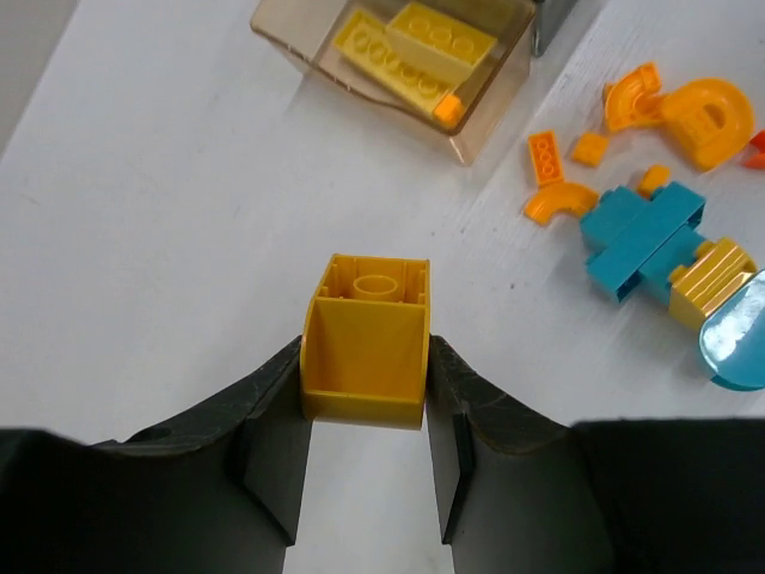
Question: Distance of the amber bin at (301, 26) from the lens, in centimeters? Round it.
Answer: About 32 centimeters.

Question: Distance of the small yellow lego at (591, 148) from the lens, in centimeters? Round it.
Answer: About 28 centimeters.

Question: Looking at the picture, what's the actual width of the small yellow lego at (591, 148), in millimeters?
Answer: I'd put it at 17 millimeters.

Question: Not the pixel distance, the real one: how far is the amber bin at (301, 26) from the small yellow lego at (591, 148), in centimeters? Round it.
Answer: That's roughly 21 centimeters.

